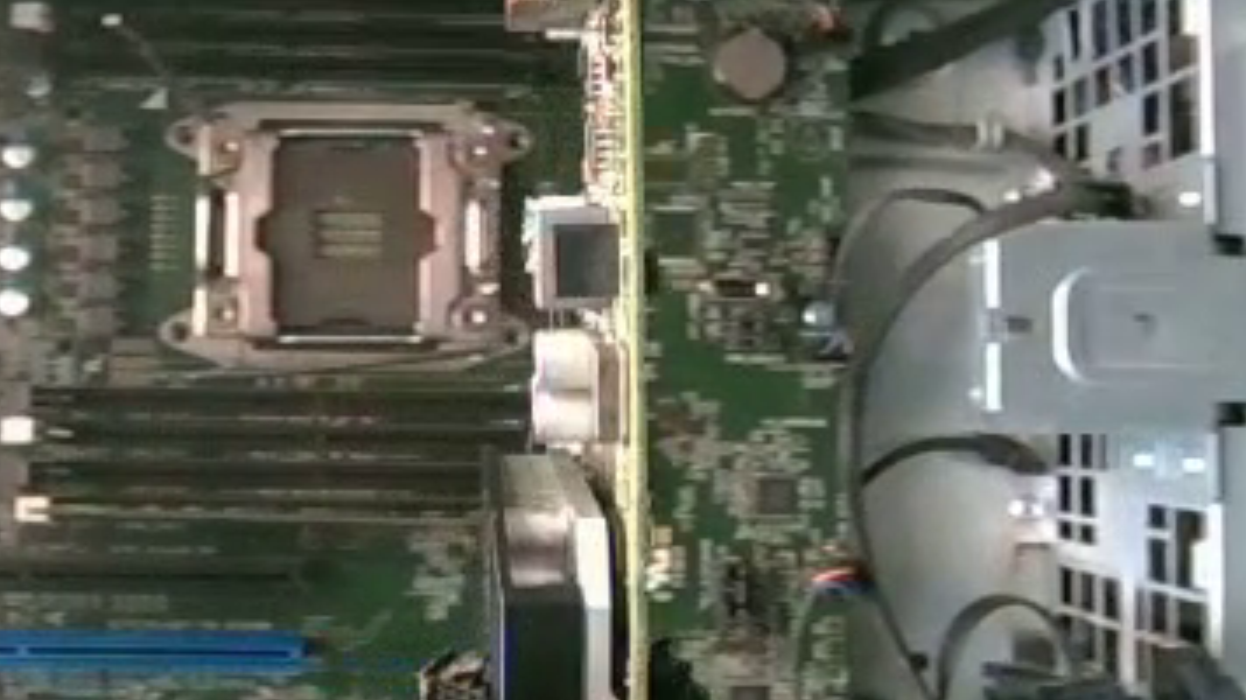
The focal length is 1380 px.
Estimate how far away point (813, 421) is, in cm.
39.2
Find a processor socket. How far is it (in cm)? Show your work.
Pixel: (351, 215)
Endpoints: (197, 234), (502, 234)
Span in the image = 502 - 197 = 305 px
Actual span ≈ 8.5 cm
Depth = focal length * actual span / span in the image = 1380 * 8.5 / 305 = 38.5 cm
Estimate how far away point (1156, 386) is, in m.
0.314
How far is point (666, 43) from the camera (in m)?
0.398
